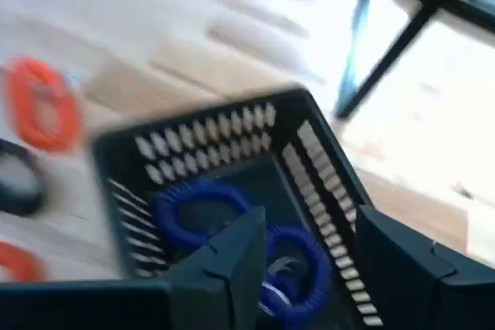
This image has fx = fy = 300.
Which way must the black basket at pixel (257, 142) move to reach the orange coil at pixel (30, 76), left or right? left
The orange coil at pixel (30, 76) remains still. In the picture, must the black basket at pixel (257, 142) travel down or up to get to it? up
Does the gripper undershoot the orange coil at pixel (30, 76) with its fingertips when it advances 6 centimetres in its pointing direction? yes
